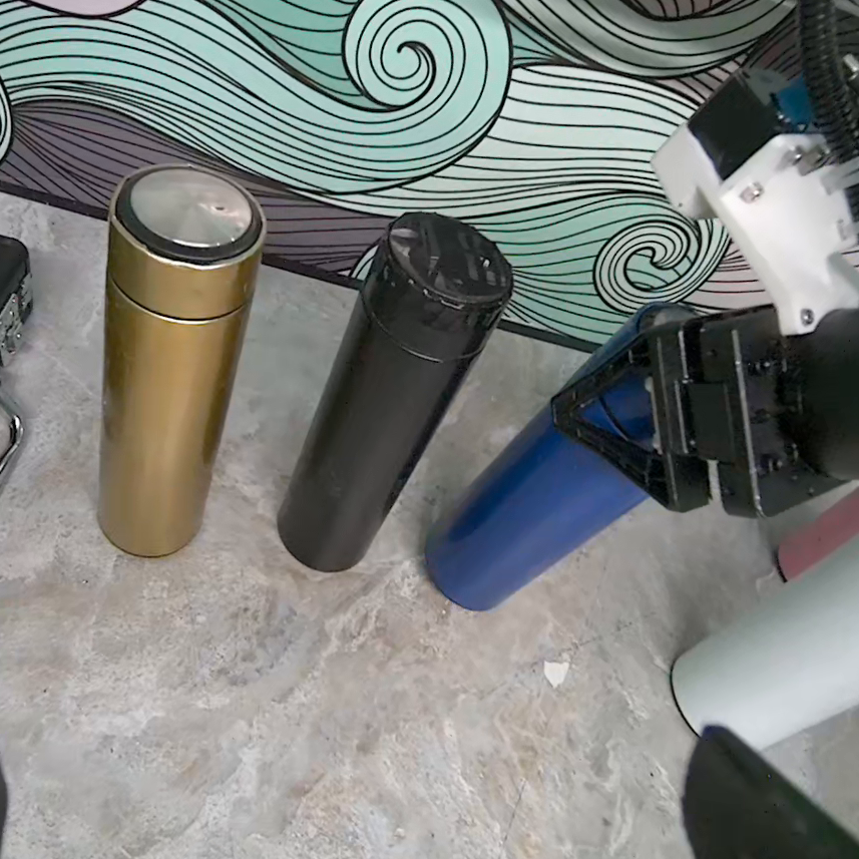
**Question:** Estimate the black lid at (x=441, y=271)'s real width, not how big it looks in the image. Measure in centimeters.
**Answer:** 5.9 cm

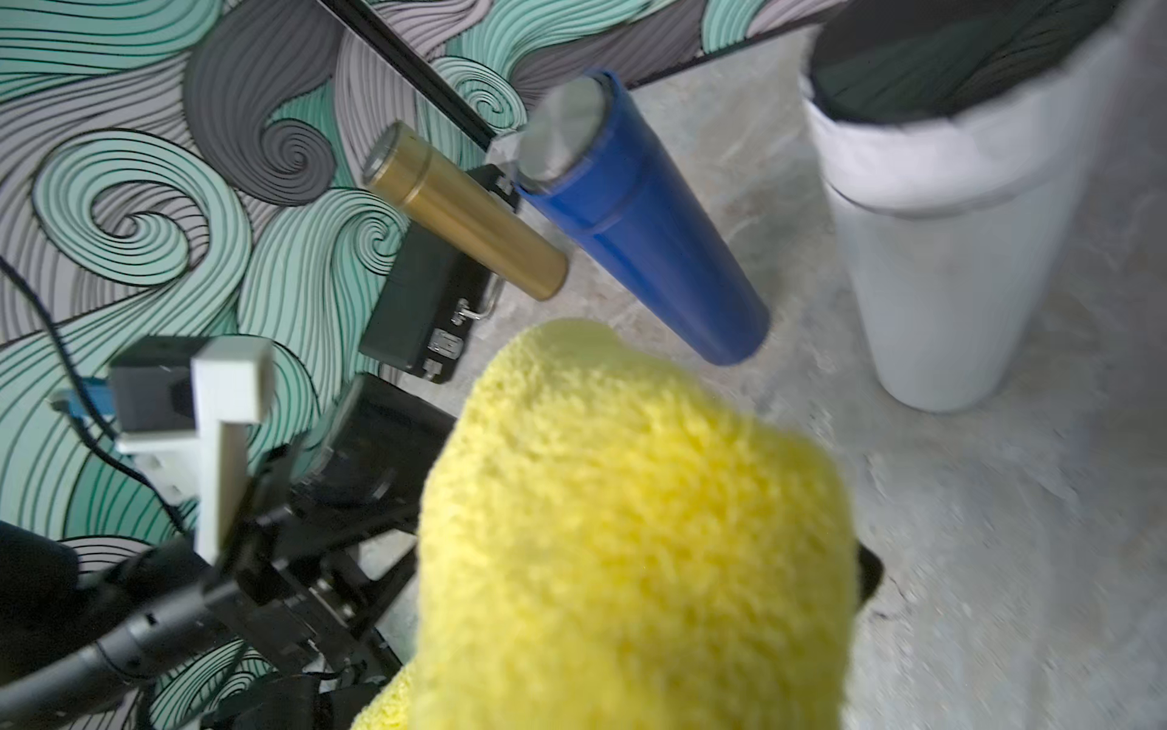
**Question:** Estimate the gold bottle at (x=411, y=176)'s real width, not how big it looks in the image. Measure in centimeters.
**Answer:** 6.0 cm

